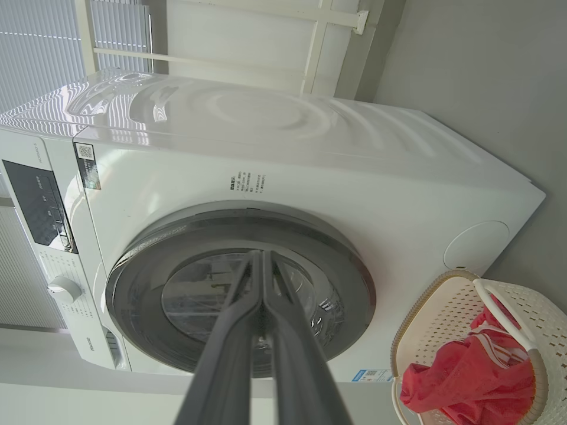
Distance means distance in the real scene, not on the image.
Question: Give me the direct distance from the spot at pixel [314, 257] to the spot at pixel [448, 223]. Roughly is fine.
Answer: about 219 millimeters

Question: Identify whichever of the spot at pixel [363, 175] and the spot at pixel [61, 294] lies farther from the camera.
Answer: the spot at pixel [61, 294]

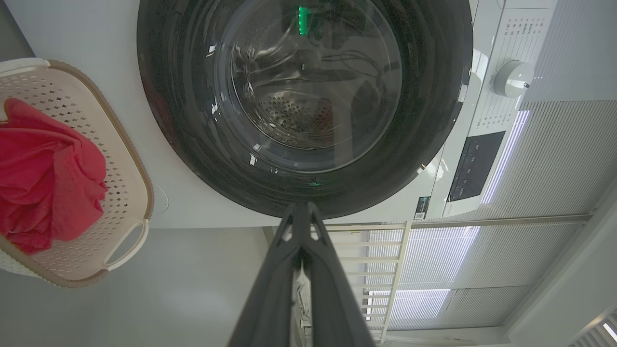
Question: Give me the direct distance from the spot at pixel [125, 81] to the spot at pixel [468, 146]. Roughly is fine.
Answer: about 648 millimeters

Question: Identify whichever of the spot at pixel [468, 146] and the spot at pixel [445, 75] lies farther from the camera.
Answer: the spot at pixel [468, 146]

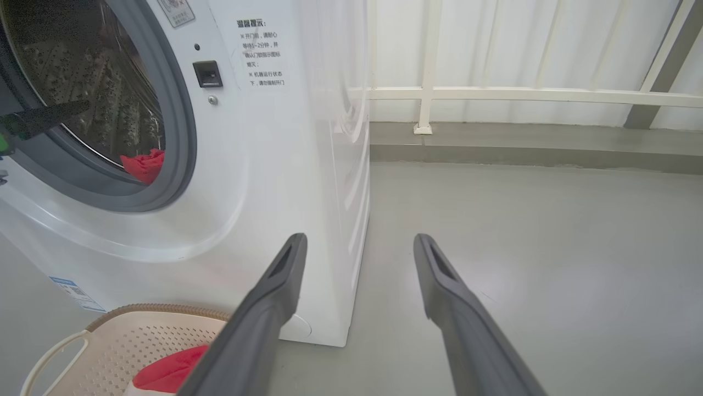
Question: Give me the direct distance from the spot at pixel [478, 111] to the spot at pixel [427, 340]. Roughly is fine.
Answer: about 1023 millimeters

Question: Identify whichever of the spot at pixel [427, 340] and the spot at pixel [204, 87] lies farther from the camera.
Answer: the spot at pixel [427, 340]

